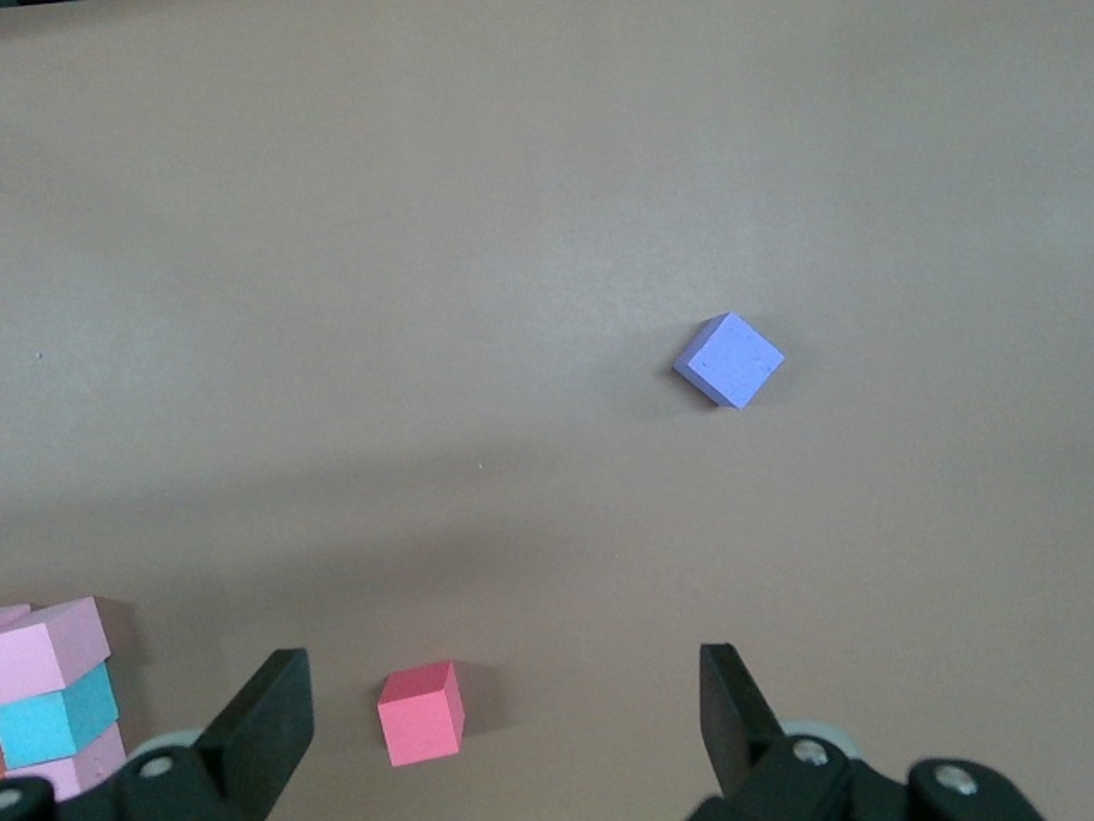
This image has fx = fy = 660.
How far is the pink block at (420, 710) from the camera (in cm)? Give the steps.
Real span: about 7.8 cm
Edges: (412, 670), (431, 758)
Apparent span = sqrt((431 - 412)^2 + (758 - 670)^2) = 90 px
Depth = focal length * real span / apparent span = 660 * 7.8 / 90 = 57.2 cm
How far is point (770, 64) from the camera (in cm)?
59.4
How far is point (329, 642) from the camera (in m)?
0.625
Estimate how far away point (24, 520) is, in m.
0.611
